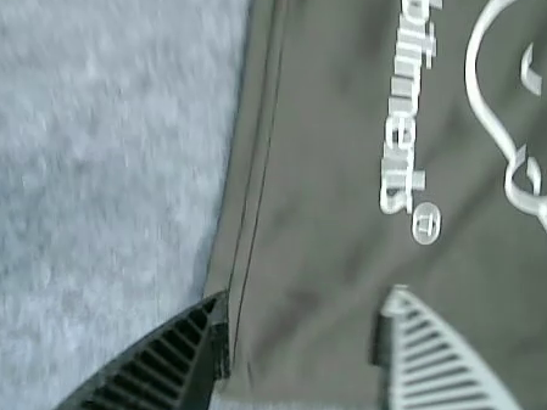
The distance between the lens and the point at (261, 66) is 24.6 cm.
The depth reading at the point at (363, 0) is 25.3 cm.
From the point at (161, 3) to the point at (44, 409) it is 18.1 cm.
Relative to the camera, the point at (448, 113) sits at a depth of 25.0 cm.
